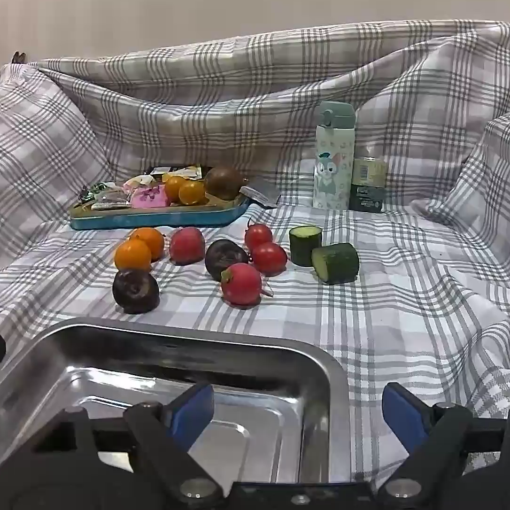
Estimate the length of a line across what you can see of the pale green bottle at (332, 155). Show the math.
Actual span: about 6.3 cm
Opposite edges: (315, 154), (354, 157)
Apparent span = sqrt((354 - 315)^2 + (157 - 154)^2) = 39 px
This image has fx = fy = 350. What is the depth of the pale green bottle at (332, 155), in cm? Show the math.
Distance = focal length * actual span / apparent span = 350 * 6.3 / 39 = 56.5 cm
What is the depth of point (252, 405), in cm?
23.7
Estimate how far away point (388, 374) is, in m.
0.253
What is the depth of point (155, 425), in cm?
7.5
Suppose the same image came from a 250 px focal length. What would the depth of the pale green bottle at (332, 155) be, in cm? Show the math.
Distance = focal length * actual span / apparent span = 250 * 6.3 / 39 = 40.4 cm
